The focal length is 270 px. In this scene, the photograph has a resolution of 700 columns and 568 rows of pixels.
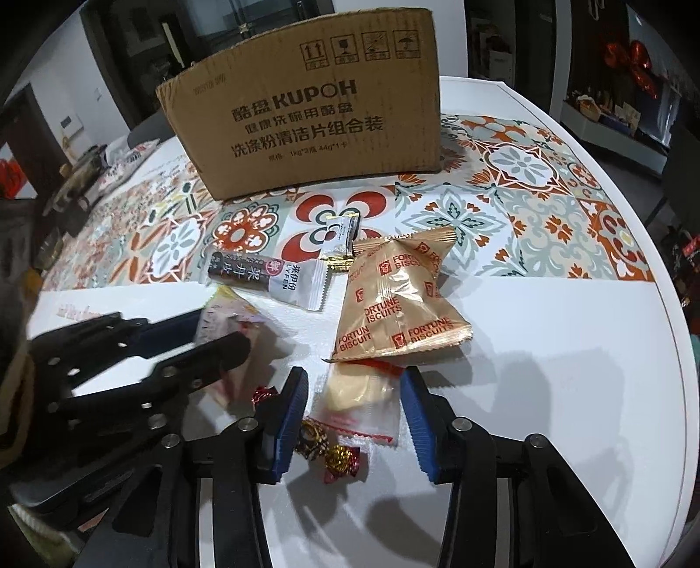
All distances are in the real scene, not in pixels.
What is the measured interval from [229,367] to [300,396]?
4.6 cm

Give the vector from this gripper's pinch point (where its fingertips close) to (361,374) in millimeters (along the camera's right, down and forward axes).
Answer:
(2, -1, -2)

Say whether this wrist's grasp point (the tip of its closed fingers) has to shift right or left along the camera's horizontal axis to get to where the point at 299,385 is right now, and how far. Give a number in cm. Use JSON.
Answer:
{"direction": "left", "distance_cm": 2.3}

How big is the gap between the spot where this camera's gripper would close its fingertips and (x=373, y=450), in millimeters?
40

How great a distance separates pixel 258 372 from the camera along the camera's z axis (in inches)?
5.93

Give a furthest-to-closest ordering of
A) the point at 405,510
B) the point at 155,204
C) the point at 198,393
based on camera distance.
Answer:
the point at 155,204
the point at 198,393
the point at 405,510

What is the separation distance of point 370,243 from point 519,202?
144mm

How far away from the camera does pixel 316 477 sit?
11.5 cm

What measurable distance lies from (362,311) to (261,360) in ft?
0.24

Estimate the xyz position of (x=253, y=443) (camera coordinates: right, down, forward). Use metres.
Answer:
(-0.030, 0.043, 0.069)

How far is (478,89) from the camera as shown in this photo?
0.37 meters

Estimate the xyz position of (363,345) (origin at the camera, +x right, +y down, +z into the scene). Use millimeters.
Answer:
(4, 21, 124)

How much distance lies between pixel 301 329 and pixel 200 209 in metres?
0.22

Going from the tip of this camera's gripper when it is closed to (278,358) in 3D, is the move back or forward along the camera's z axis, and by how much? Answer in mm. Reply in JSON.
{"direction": "forward", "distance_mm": 24}

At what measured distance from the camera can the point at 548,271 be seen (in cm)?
15.0

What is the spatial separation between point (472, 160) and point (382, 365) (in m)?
0.23

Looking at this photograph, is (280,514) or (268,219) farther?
(268,219)

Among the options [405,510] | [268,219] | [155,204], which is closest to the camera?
[405,510]

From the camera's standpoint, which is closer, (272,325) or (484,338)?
(484,338)

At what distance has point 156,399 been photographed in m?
0.07

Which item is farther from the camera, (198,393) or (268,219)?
(268,219)

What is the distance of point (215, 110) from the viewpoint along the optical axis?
0.523 ft

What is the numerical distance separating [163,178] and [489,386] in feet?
1.90

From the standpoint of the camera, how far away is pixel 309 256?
0.19 meters

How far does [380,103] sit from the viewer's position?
0.532 ft

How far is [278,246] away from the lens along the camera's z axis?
0.664 feet

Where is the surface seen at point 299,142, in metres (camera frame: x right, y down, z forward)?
(-0.046, -0.134, 0.196)
